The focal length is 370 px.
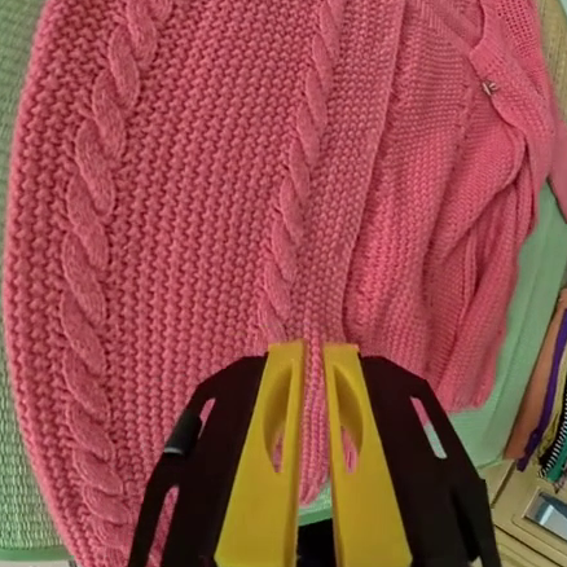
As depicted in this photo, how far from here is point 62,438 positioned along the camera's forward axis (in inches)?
7.12

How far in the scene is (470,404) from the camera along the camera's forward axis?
1.584ft

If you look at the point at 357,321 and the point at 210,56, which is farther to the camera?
the point at 357,321

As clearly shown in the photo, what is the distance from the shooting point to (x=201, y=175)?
0.710ft

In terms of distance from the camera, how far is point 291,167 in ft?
0.804

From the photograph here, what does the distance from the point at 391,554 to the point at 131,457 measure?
203mm

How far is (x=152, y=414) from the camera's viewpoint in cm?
21.4

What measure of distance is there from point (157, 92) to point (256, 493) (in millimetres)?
211

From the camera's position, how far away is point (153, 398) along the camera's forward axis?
21.4 centimetres

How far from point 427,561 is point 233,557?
3.7 cm

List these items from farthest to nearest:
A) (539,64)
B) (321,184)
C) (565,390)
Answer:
(565,390)
(539,64)
(321,184)

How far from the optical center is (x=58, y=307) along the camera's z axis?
178mm

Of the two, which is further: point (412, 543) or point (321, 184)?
point (321, 184)

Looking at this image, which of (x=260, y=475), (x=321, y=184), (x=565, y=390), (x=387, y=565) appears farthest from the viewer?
(x=565, y=390)

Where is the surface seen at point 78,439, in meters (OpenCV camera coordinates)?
(-0.124, 0.086, 0.185)

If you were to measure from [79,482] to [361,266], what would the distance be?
0.264 meters

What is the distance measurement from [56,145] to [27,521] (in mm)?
232

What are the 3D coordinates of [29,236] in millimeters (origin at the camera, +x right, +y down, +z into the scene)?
(-130, -30, 164)

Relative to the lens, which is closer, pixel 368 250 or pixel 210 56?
pixel 210 56

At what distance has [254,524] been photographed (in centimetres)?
6.2

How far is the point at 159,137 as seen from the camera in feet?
0.656

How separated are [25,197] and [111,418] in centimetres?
13.5

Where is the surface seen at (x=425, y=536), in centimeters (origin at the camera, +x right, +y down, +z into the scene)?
(2.7, 4.8, 5.6)
